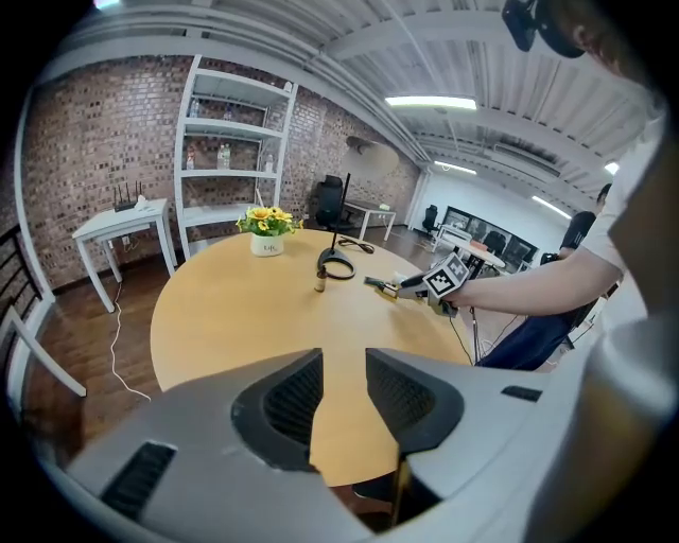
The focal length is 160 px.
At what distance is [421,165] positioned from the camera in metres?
4.74

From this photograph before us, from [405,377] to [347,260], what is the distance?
59.2 centimetres

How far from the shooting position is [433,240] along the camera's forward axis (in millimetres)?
5199

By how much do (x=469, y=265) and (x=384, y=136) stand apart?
3.29m

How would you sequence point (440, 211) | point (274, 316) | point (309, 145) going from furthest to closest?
1. point (440, 211)
2. point (309, 145)
3. point (274, 316)

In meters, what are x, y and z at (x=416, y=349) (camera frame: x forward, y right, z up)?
(0.344, 0.177, -0.202)

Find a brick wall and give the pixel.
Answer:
(94, 137)

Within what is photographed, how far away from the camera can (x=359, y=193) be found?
349.9cm

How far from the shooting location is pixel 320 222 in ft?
8.16

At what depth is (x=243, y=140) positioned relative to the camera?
146.1 centimetres

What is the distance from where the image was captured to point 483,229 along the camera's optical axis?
4116 mm

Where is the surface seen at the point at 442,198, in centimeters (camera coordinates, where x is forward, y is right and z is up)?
(482.4, 346.6, 236.7)

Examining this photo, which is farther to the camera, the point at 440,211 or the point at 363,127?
the point at 440,211

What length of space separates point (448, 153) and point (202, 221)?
5683 millimetres

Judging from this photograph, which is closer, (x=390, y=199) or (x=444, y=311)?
(x=444, y=311)

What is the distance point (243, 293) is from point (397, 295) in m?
0.46

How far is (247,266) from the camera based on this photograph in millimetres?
490

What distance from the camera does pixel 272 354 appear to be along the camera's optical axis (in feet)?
0.88
